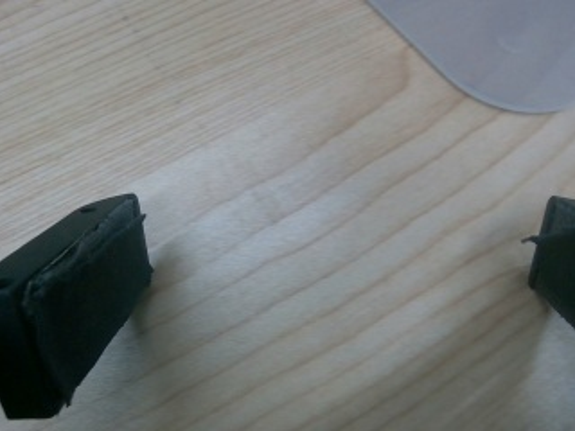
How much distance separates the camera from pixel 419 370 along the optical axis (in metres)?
0.085

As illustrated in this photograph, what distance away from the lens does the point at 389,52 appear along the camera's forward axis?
0.121 m

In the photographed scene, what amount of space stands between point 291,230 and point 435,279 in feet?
0.123

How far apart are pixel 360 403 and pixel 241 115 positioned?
0.081 meters

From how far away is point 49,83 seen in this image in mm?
121

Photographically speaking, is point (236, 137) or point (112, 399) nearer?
point (112, 399)

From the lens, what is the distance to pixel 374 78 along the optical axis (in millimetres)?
117

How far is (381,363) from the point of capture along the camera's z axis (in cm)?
8.6

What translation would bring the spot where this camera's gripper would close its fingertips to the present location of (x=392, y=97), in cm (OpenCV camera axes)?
(1.5, -3.7, 0.3)

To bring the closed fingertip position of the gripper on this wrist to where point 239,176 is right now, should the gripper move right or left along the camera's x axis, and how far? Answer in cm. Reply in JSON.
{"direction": "left", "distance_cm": 2.9}

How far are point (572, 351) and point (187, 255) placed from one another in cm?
9.3

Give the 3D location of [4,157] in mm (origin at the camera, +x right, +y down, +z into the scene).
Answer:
(-78, -16, 112)

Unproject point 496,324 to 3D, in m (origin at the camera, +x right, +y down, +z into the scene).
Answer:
(0.049, 0.025, 0.088)

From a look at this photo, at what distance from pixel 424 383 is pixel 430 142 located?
63mm

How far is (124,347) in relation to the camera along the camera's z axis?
9.1 centimetres

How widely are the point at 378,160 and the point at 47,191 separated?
0.089 m

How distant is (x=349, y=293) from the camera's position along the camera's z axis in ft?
0.304

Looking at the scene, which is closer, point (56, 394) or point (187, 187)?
point (56, 394)

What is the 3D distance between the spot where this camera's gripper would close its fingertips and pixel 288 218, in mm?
19

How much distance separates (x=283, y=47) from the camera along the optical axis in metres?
0.124

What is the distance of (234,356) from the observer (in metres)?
0.089

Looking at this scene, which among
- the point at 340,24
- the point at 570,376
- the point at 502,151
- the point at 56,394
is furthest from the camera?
the point at 340,24

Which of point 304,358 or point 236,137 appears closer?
point 304,358

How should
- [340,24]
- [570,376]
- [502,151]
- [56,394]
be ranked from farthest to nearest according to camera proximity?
[340,24] > [502,151] > [570,376] > [56,394]

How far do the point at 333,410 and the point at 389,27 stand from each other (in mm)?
114

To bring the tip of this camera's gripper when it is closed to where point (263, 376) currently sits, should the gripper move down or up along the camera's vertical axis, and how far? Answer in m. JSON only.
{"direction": "down", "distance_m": 0.034}

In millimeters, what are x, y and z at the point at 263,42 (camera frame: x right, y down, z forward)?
(-8, -55, 125)
